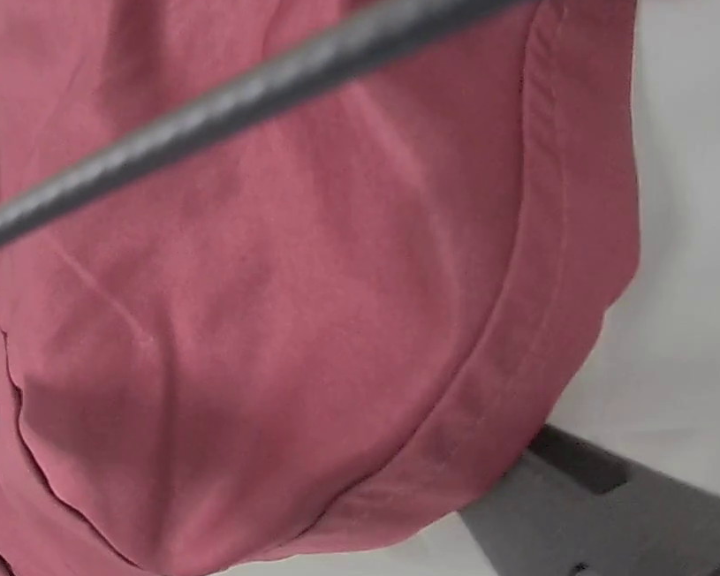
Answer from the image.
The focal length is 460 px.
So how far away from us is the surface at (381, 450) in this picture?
I'd say 7.6 cm.
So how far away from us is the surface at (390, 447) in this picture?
I'd say 7.6 cm.
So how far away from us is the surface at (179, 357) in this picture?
I'd say 8.4 cm.
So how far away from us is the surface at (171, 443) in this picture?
I'd say 8.5 cm.
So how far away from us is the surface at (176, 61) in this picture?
I'd say 8.5 cm.
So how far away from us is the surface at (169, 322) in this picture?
I'd say 8.4 cm.
